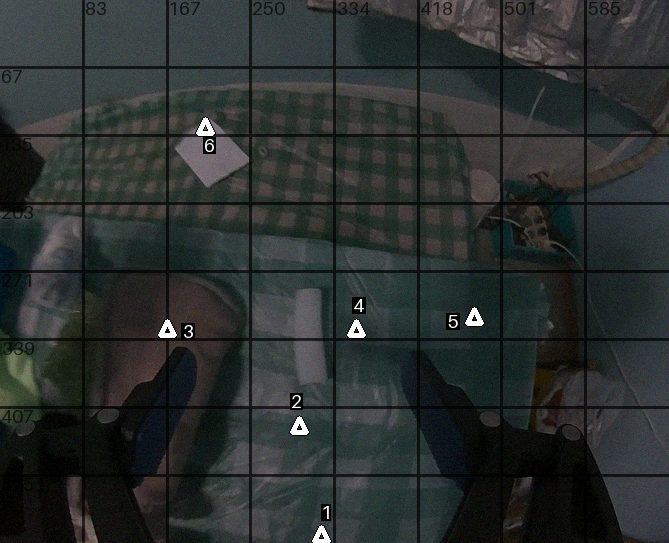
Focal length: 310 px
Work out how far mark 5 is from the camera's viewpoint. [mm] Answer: 241 mm
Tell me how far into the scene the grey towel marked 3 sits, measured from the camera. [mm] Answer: 194 mm
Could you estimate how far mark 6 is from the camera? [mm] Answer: 661 mm
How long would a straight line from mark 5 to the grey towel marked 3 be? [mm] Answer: 236 mm
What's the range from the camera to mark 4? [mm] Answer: 236 mm
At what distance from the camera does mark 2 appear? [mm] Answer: 212 mm
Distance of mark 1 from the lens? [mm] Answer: 184 mm
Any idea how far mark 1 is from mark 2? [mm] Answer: 99 mm
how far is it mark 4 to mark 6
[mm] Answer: 665 mm
